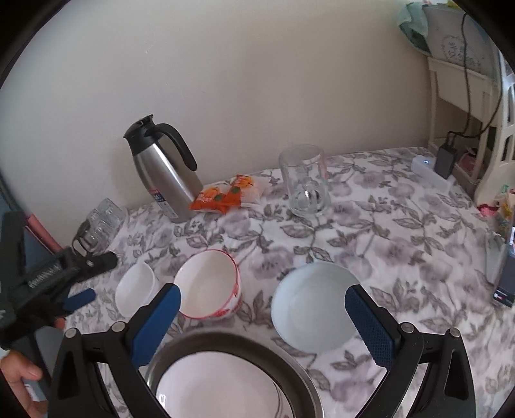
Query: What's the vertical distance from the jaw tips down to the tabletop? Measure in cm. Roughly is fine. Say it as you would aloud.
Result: sixteen centimetres
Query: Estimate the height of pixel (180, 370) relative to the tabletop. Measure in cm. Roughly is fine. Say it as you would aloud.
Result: six centimetres
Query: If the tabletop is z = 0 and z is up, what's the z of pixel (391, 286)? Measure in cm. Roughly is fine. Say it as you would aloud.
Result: zero centimetres
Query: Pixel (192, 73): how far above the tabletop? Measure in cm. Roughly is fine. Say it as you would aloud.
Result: thirty-one centimetres
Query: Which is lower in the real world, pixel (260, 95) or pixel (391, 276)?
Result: pixel (391, 276)
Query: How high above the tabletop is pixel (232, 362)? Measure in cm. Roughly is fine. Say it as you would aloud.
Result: five centimetres
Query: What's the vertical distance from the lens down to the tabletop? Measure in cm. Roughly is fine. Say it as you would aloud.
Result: twenty-eight centimetres
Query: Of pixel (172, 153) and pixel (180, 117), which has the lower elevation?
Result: pixel (172, 153)
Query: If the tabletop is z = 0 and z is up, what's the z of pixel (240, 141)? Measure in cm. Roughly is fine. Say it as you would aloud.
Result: nine centimetres
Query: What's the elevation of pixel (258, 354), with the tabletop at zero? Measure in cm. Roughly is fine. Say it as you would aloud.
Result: five centimetres
